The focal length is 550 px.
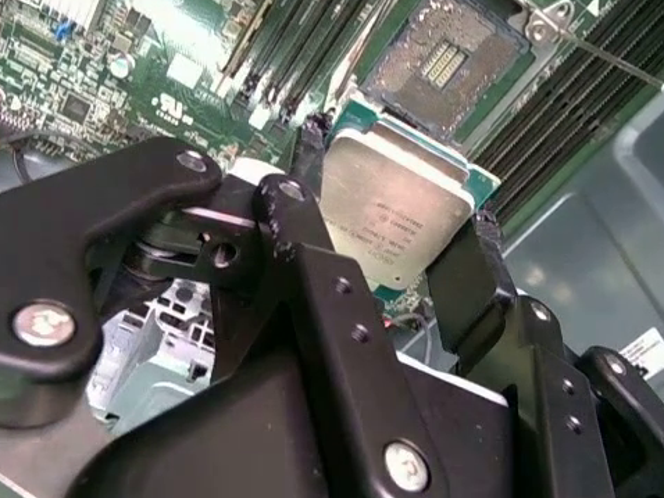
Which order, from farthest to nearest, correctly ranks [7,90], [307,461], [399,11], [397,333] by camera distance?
[397,333]
[7,90]
[399,11]
[307,461]

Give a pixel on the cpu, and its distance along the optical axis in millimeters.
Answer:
(393, 211), 146 millimeters

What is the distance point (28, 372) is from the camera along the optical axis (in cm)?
5.8

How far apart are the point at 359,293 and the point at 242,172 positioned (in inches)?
1.93

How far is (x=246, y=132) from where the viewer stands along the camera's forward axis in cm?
26.7

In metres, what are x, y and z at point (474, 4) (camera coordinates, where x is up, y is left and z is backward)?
(0.102, -0.059, -0.223)

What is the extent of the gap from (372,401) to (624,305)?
0.181 m

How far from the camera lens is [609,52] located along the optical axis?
23.4 centimetres

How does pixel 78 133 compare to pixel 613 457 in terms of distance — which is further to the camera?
pixel 78 133

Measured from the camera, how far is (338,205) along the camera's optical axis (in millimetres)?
146

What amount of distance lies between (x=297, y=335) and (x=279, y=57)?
18.7cm

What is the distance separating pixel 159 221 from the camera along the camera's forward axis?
0.099 m

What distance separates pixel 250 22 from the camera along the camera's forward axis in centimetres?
23.4

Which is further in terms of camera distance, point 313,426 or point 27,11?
point 27,11

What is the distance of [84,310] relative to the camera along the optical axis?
0.067m

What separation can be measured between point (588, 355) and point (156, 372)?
0.192 meters

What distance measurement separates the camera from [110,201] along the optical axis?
0.279 feet

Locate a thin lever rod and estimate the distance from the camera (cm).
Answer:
(609, 57), 23.5 cm

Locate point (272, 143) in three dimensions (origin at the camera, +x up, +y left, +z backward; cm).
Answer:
(5.2, 2.9, -26.9)
